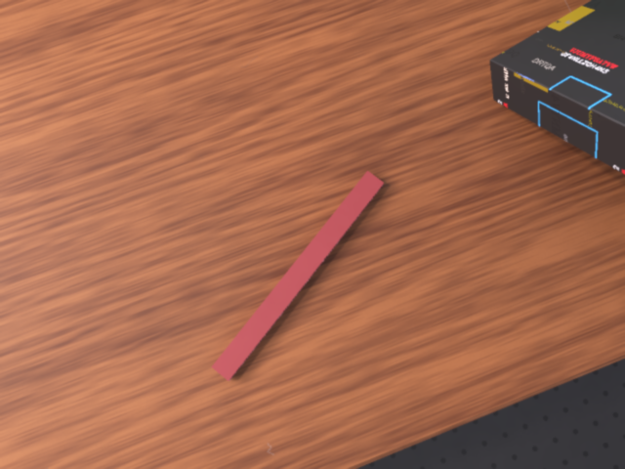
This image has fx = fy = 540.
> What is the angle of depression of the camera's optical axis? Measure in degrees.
79°.
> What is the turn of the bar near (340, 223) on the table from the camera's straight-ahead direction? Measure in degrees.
38°.
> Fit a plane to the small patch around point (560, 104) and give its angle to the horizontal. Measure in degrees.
90°.
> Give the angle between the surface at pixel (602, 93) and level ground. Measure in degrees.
37°.
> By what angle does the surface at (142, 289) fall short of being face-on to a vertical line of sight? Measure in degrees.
0°.
